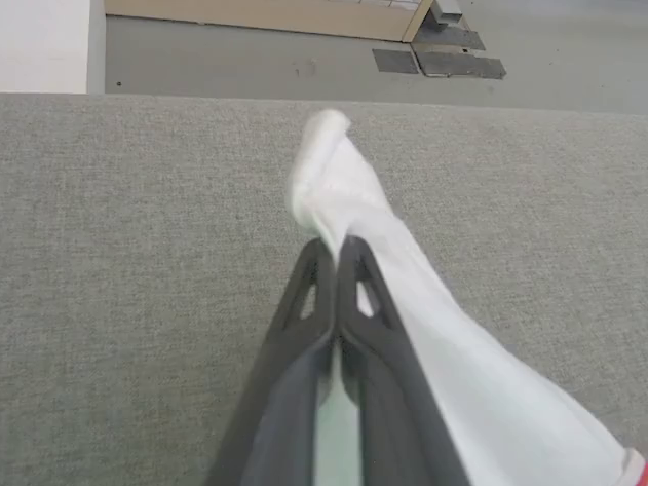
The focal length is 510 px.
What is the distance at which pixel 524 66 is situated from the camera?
2.984ft

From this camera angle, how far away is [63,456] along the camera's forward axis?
13.9 centimetres

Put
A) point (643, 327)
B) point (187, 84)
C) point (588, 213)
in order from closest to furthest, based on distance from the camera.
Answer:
1. point (643, 327)
2. point (588, 213)
3. point (187, 84)

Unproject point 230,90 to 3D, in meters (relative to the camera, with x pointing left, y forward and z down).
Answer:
(0.130, 0.687, -0.213)

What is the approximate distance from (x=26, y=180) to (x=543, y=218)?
8.68 inches

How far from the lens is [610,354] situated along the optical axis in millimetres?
204

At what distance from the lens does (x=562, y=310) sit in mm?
209

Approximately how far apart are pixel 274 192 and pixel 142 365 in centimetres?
8.4

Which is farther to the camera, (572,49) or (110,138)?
(572,49)

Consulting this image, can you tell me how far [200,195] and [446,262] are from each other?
0.102m

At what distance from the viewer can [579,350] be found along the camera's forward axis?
201mm

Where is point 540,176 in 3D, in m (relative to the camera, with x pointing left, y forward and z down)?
(-0.111, 0.255, -0.034)

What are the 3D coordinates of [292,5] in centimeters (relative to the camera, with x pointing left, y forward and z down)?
(4.6, 71.6, -34.9)

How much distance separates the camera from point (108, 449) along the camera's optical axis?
5.62 inches

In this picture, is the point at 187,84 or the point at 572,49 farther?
the point at 572,49

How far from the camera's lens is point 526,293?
0.686 feet

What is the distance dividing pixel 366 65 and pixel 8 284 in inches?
27.85

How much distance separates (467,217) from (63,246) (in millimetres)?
163

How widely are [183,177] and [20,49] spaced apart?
1.249 feet

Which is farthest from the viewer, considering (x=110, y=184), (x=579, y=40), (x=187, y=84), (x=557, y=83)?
(x=579, y=40)

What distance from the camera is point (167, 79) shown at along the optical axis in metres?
0.671

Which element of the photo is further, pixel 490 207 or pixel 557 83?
pixel 557 83

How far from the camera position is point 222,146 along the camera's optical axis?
21.2 cm
